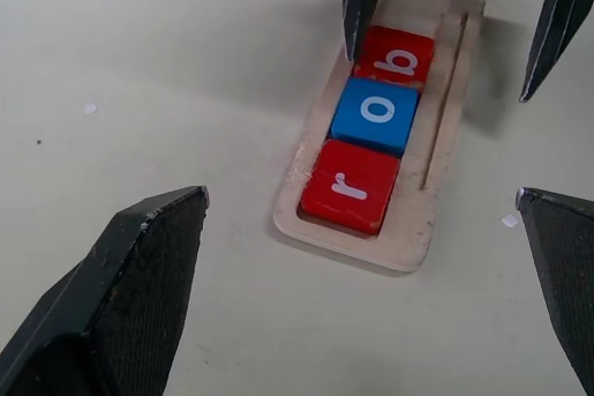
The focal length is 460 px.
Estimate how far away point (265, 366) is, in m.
0.149
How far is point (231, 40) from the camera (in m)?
0.219
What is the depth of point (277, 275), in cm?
16.4
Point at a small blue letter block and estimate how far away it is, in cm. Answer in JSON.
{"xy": [374, 117], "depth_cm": 18.8}
